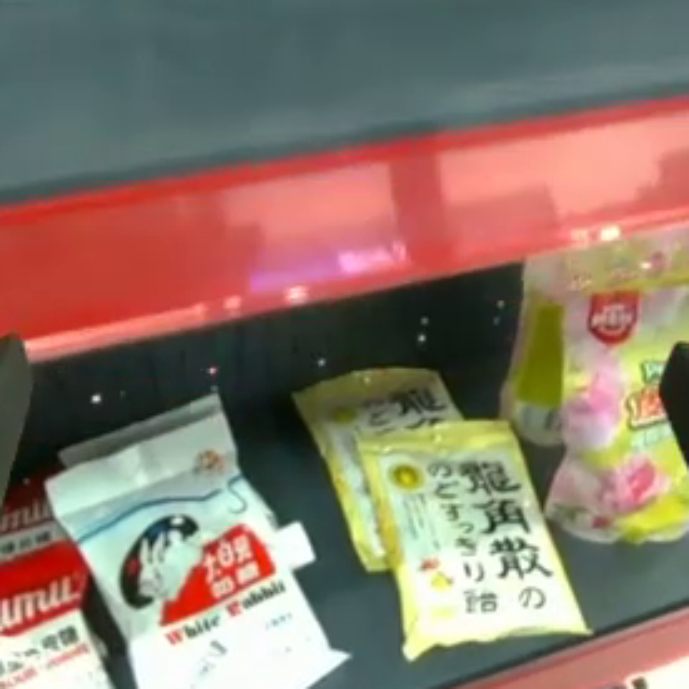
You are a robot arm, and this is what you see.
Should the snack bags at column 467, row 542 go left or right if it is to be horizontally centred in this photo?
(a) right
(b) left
b
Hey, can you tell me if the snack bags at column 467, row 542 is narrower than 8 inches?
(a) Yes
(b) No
a
